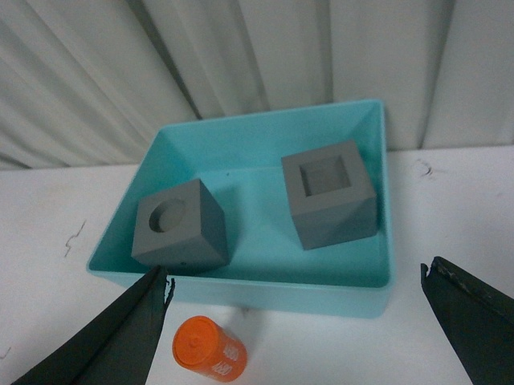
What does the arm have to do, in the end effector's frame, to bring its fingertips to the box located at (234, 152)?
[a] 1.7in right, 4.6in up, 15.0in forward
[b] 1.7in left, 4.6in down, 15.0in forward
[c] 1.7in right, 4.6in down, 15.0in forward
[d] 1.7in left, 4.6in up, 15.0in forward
[b] 1.7in left, 4.6in down, 15.0in forward
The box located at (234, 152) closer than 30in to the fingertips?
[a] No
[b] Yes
[b] Yes
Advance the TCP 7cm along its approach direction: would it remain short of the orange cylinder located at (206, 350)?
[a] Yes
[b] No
[a] Yes
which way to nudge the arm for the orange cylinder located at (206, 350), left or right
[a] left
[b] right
[a] left
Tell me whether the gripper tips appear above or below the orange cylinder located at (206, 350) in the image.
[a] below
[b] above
[b] above
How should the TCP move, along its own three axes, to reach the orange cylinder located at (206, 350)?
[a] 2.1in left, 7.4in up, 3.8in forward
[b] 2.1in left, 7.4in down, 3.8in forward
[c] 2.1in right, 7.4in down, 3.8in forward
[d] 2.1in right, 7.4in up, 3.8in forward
[b] 2.1in left, 7.4in down, 3.8in forward
